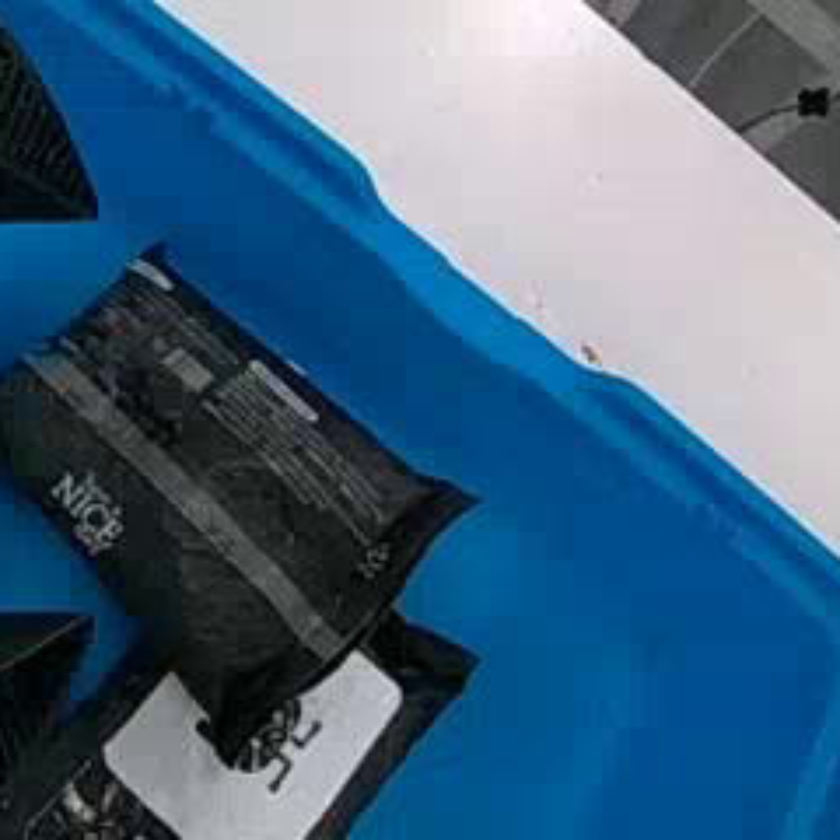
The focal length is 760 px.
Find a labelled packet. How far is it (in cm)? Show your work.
Pixel: (253, 523)
Endpoints: (69, 326), (356, 641)
Span in the image = sqrt((356 - 69)^2 + (641 - 326)^2) = 426 px
Real span: about 11.4 cm
Distance = focal length * real span / span in the image = 760 * 11.4 / 426 = 20.3 cm
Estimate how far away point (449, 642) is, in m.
0.230
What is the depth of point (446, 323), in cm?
20.5
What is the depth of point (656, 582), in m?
0.243
